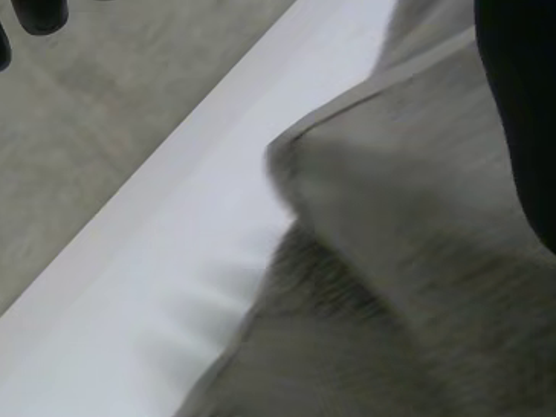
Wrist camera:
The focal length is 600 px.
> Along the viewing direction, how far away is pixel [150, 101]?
Approx. 24.4 inches
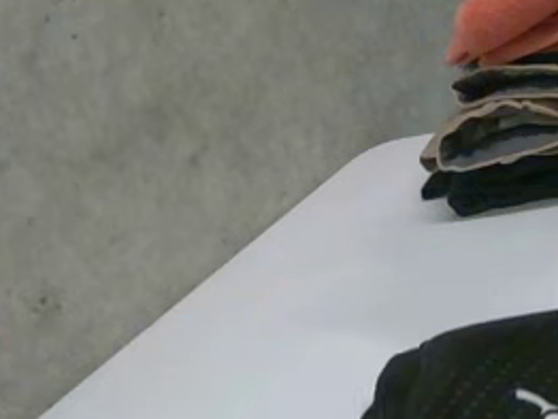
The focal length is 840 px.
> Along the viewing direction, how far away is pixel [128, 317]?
Approx. 31.5 inches
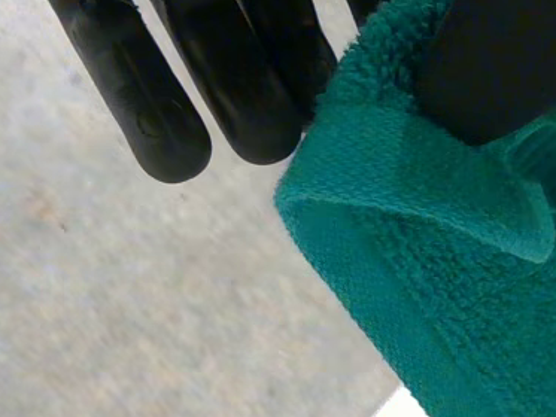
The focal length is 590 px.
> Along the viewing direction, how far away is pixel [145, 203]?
Approx. 25.1 inches
